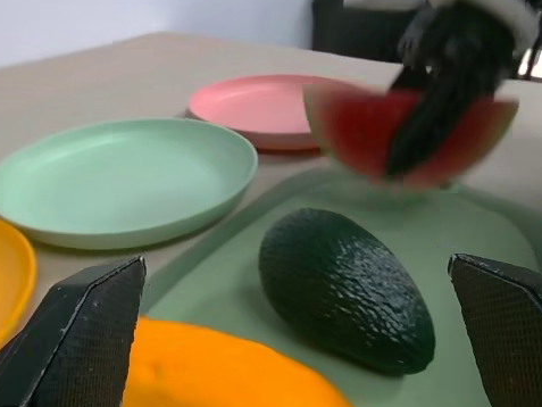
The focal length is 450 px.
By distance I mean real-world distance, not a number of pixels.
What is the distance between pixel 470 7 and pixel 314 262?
17.2cm

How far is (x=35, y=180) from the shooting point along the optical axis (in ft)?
1.125

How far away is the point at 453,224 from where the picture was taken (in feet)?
0.959

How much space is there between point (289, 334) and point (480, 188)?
21.2 centimetres

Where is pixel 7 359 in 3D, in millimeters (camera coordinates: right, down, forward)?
(-36, 22, 59)

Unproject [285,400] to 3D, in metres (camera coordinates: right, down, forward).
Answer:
(0.004, 0.055, 0.122)

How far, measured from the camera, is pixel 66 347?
62mm

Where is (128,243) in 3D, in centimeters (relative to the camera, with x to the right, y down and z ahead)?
(-8.5, 2.4, 26.4)

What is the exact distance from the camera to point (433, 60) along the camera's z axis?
26.3 cm

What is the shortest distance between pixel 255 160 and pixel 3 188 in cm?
18.5

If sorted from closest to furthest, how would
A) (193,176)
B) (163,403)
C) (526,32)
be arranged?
(163,403) < (526,32) < (193,176)

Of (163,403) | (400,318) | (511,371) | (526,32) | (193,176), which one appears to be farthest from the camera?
(193,176)

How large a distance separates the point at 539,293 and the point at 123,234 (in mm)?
228

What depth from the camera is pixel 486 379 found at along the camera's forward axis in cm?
8.6

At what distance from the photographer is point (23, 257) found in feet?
0.800

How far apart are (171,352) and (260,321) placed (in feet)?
0.288

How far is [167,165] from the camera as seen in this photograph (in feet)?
1.208

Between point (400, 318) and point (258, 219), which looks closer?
point (400, 318)

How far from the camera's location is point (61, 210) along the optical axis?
0.305 m

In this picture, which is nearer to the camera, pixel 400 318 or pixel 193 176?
pixel 400 318

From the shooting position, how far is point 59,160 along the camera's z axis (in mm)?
374

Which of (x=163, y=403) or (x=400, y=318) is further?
(x=400, y=318)

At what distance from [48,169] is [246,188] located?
0.172 meters
